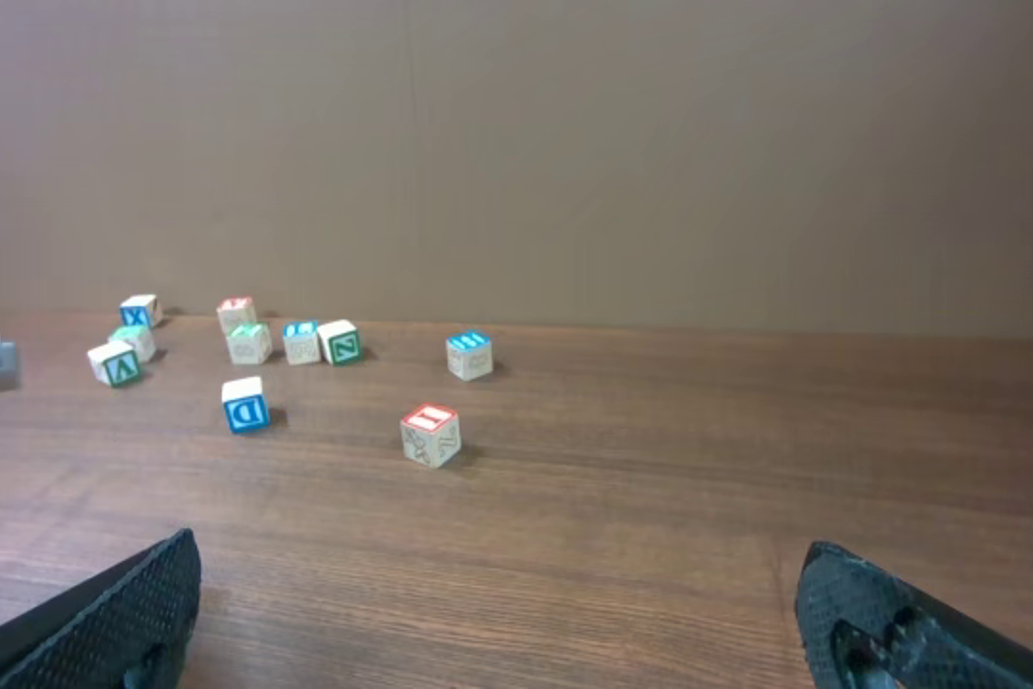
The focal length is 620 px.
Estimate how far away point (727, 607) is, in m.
0.311
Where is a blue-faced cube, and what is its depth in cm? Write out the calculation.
Position in the image: (243, 399)
Opposite edges: (239, 379), (251, 429)
Span in the image = √((251 − 239)² + (429 − 379)²) = 51 px
Physical span ≈ 4.2 cm
Depth = focal length × physical span ÷ span in the image = 620 × 4.2 ÷ 51 = 51.1 cm
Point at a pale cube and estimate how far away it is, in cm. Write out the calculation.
Position in the image: (431, 423)
Opposite edges: (430, 404), (430, 466)
Span in the image = 466 − 404 = 62 px
Physical span ≈ 4.3 cm
Depth = focal length × physical span ÷ span in the image = 620 × 4.3 ÷ 62 = 43.0 cm
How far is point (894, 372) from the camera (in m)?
0.518
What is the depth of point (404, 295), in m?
0.667
